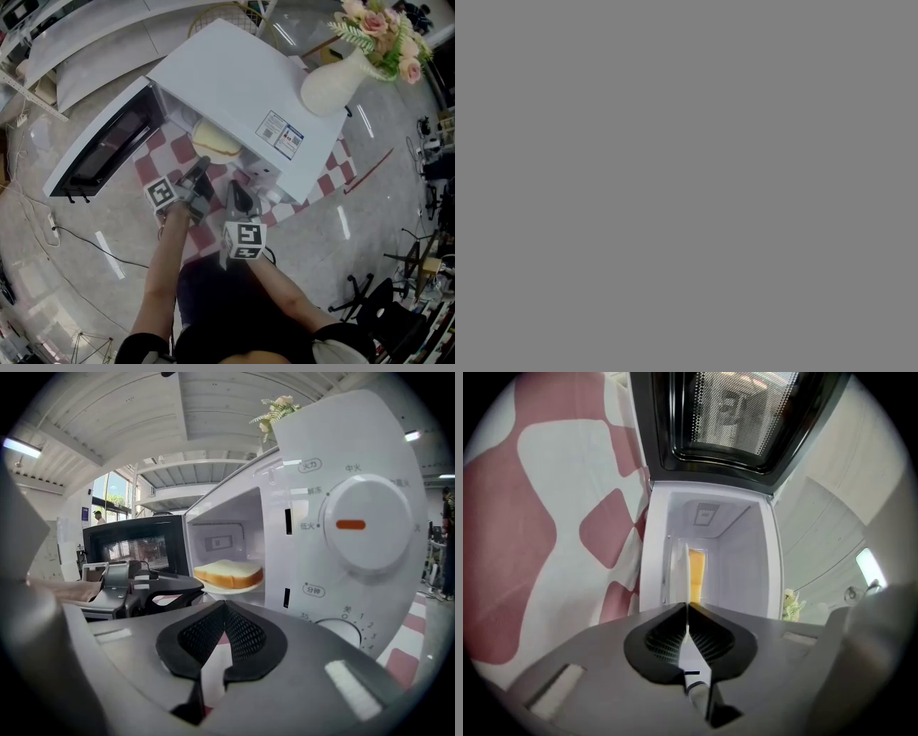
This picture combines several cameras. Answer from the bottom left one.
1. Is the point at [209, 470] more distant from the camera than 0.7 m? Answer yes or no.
Yes
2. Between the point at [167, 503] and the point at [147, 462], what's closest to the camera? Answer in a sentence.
That's the point at [167, 503].
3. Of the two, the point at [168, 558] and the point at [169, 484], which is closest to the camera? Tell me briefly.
the point at [168, 558]
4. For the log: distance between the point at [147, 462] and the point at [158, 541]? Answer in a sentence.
My estimate is 6.27 m.
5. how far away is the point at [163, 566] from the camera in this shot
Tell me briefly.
Maybe 0.33 m.
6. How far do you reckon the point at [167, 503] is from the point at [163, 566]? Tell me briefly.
About 1.22 m, straight-line.
